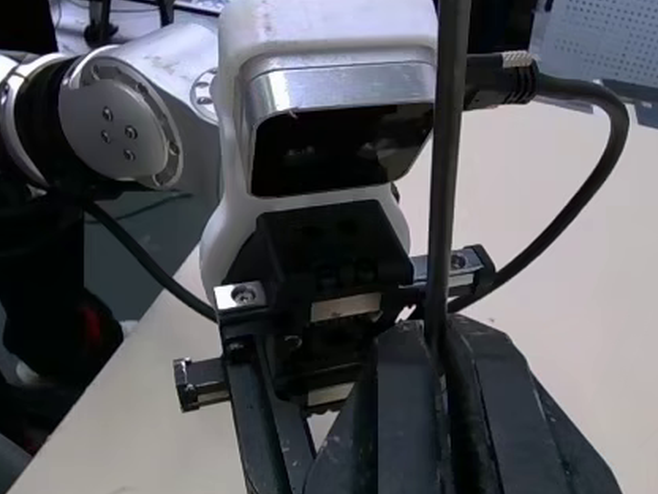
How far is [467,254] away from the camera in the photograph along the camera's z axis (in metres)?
0.194

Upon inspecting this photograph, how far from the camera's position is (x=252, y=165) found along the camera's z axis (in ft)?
0.462

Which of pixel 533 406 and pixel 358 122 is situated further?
pixel 358 122

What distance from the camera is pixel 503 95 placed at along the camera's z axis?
0.141 meters

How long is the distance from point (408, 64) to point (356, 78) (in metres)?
0.012

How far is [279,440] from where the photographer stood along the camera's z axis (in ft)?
0.479

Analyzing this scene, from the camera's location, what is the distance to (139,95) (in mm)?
235

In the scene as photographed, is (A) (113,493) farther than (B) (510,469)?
Yes

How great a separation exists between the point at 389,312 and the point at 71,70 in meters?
0.170

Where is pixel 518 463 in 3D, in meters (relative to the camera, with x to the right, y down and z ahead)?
(0.019, 0.022, 0.061)

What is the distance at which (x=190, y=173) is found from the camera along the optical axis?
0.795 ft

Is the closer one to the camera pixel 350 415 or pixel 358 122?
pixel 350 415

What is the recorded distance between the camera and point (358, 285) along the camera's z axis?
0.499 ft

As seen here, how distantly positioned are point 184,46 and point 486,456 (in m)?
0.219

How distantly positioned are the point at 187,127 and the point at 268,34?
111 mm

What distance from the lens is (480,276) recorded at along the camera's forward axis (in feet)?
0.617

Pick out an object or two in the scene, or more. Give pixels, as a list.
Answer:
- rod (446, 125)

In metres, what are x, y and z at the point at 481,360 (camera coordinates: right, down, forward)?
(0.019, 0.014, 0.075)
